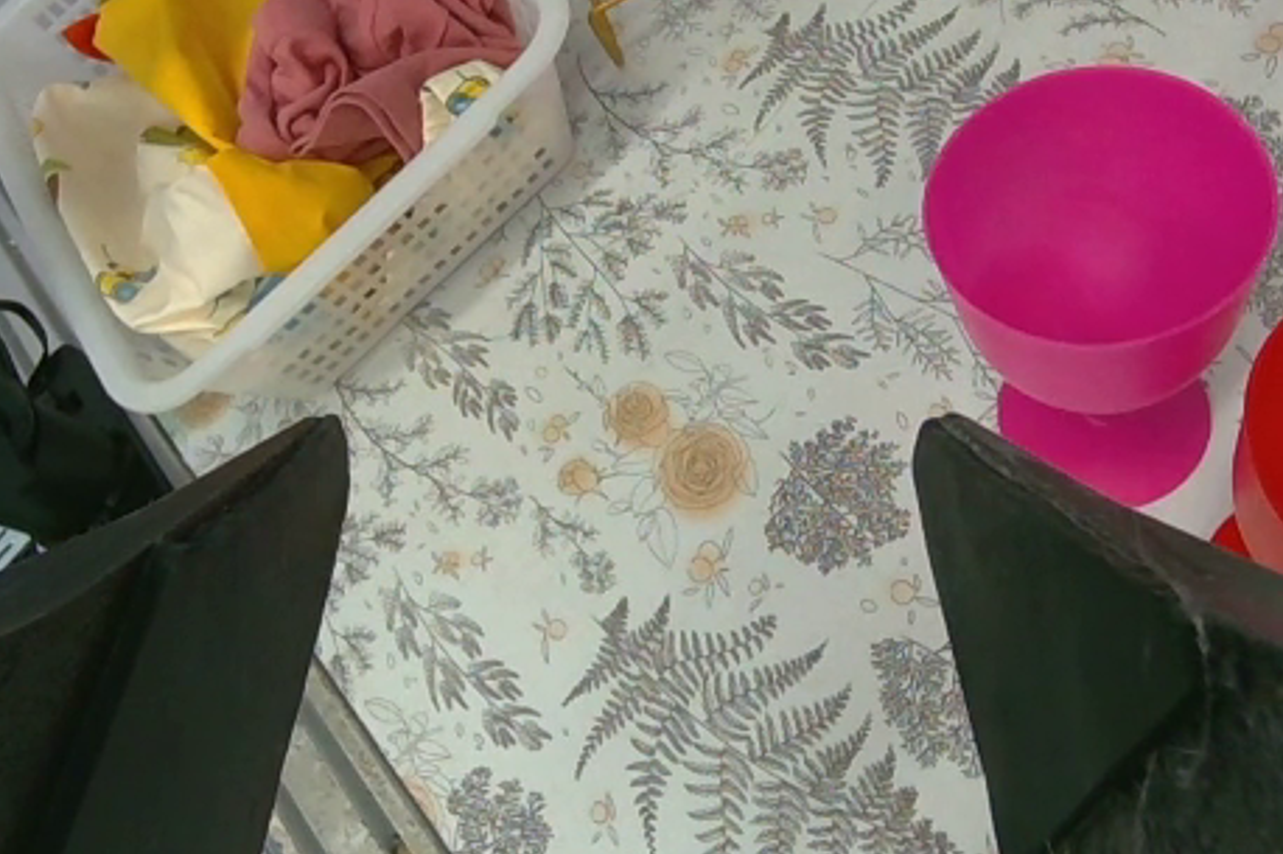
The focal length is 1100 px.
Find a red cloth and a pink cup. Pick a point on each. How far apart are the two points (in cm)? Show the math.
Red cloth: pixel (382, 1), depth ~ 50.6 cm
Pink cup: pixel (1105, 205), depth ~ 33.9 cm
Difference across the image ~ 28.4 cm
Depth difference = 50.6 - 33.9 = 16.7 cm
Total distance = sqrt(difference across the image**2 + depth difference**2) = sqrt(28.4**2 + 16.7**2) = 32.9 cm
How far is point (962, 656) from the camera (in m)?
0.130
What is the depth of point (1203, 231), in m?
0.308
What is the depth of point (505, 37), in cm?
50.9
